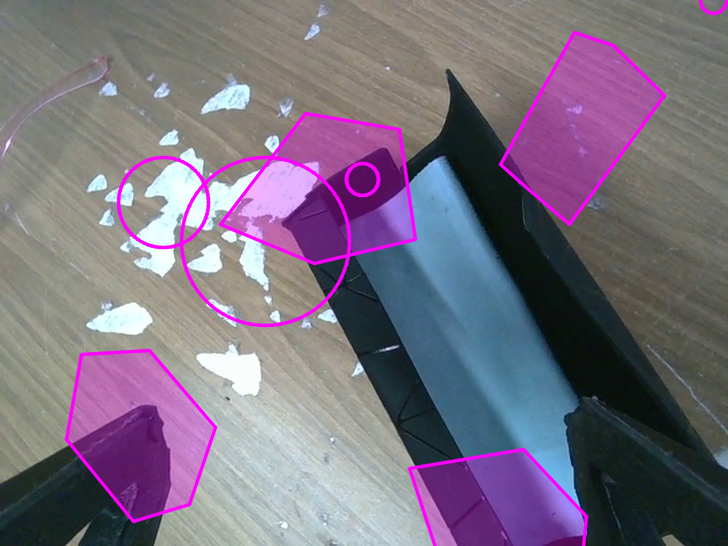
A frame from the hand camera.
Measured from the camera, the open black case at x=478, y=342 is 0.164 meters away.
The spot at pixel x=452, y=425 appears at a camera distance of 0.167 meters.
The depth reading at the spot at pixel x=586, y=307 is 0.122 meters.
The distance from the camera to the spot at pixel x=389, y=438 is 0.180 meters.
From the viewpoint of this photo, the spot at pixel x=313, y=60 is 0.209 meters away.
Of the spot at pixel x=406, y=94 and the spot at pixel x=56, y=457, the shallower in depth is the spot at pixel x=56, y=457.
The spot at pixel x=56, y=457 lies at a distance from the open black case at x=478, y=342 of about 0.131 meters.
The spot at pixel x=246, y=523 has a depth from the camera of 0.189 meters.
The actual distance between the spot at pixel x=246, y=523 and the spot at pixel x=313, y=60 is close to 0.211 meters.
